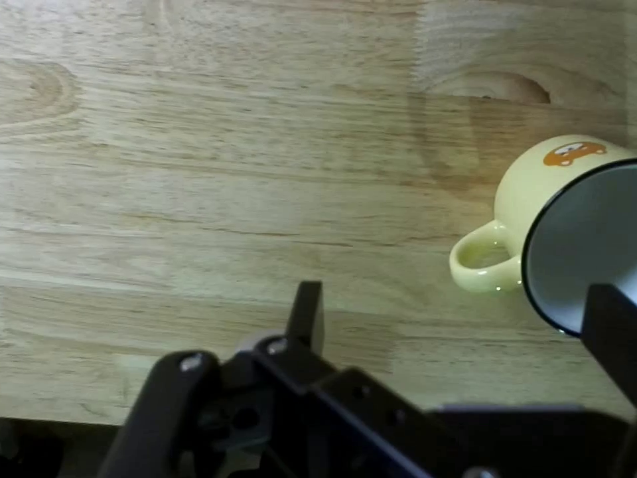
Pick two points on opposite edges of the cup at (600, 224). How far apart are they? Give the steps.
True size: about 9.0 cm
Edges: (555, 327), (632, 153)
Apparent size = sqrt((632 - 555)^2 + (327 - 153)^2) = 190 px
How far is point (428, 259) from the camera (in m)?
0.33
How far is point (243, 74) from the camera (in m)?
0.28
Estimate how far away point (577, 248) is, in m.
0.29
